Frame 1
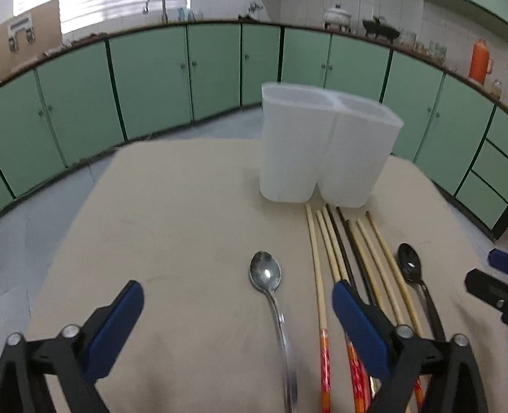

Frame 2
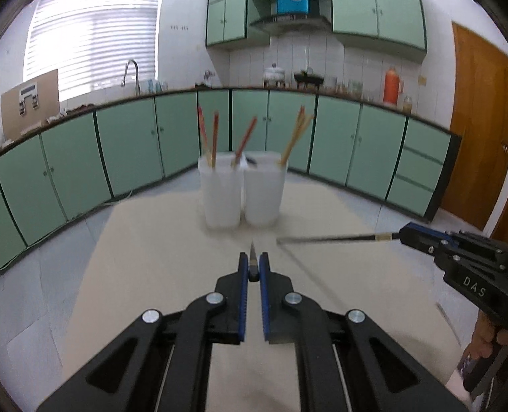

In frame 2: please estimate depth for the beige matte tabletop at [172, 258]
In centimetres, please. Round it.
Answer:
31
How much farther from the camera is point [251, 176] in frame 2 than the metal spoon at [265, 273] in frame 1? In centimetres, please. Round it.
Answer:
14
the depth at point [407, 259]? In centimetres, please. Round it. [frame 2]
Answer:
93
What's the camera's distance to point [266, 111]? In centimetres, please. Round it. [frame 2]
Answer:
173
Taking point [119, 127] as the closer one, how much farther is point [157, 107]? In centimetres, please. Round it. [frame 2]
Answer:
17
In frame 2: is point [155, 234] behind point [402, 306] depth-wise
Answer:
yes
